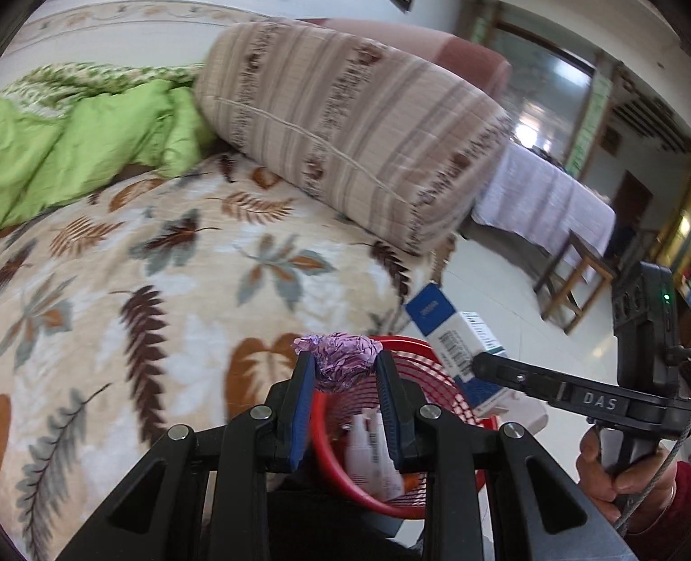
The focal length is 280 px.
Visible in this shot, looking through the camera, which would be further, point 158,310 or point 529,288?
point 529,288

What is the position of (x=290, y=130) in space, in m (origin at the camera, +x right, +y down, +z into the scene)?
(-0.114, -0.313, 0.510)

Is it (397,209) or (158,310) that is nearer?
(158,310)

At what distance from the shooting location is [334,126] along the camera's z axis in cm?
45.6

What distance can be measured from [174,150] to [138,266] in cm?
37.2

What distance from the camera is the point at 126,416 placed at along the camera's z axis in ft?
0.533

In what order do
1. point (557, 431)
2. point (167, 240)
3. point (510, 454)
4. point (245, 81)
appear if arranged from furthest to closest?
point (557, 431) → point (245, 81) → point (167, 240) → point (510, 454)

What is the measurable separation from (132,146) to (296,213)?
0.467 m

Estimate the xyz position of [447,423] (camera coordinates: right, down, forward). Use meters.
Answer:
(0.030, 0.042, 0.070)

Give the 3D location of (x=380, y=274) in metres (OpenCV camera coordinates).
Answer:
(0.055, -0.009, 0.431)

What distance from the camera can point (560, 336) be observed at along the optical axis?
47.15 inches

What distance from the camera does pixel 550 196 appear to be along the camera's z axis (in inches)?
52.95

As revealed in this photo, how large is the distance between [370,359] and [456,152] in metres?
0.377

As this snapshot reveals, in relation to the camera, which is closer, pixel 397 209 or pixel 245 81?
pixel 397 209

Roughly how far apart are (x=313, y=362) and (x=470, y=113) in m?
0.425

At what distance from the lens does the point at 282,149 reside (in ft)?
1.807

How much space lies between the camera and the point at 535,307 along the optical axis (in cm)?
134.5

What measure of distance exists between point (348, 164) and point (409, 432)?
0.469m

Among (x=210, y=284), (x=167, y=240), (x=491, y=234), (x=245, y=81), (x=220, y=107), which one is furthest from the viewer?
(x=491, y=234)

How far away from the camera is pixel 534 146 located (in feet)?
7.801

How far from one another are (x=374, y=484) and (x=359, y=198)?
17.25 inches

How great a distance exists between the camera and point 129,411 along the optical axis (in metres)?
0.167

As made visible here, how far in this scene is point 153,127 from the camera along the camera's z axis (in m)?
0.510
